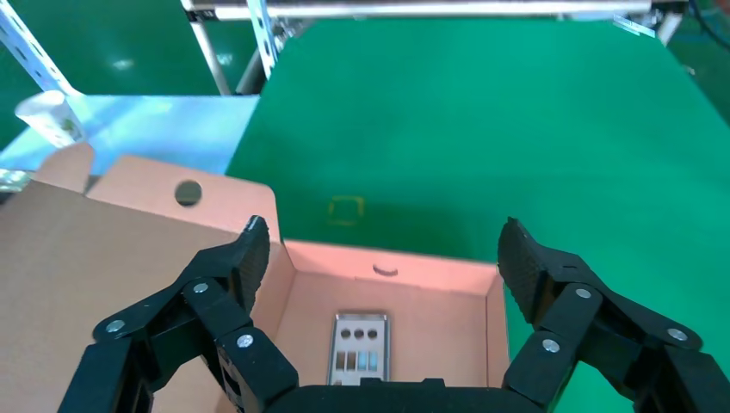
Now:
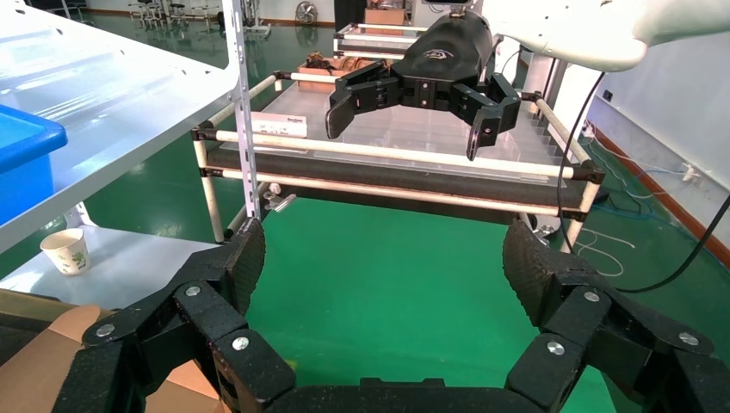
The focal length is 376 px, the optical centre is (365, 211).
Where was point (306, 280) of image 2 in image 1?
[353, 111]
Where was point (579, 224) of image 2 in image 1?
[676, 21]
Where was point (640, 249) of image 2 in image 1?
[704, 78]
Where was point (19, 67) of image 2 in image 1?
out of view
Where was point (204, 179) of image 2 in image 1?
[194, 26]
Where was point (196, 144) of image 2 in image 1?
out of view
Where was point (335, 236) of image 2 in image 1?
[377, 58]
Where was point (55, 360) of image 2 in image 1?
[50, 217]
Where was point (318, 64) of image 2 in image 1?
out of view
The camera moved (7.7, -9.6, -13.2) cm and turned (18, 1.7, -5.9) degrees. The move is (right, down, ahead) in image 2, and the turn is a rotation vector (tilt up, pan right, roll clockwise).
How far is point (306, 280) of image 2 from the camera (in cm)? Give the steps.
In image 1: (353, 111)
Lens distortion: small
With the camera's turn undone = (353, 111) rotated by (-18, -1.7, 5.9) degrees = (346, 230)
Parallax in y = 230 - 280 = -50 px
Pixels from centre = 230 - 211 = 19 px
Depth = (focal length * move down - pixels from centre * move ahead) / parallax = (376 * (-9.6) - 19 * (-13.2)) / (-50) = (-3609.6 - (-250.8)) / (-50) = -3358.8 / (-50) = 67.2 cm
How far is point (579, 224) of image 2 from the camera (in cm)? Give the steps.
In image 1: (676, 21)
Lens distortion: small
With the camera's turn undone = (676, 21) rotated by (-18, -1.7, 5.9) degrees = (643, 183)
Parallax in x = 643 - 579 = 64 px
Pixels from centre = 643 - 365 = 278 px
Depth = (focal length * move right - pixels from centre * move ahead) / parallax = (376 * 7.7 - 278 * (-13.2)) / 64 = (2895.2 - (-3669.6)) / 64 = 6564.8 / 64 = 102.6 cm
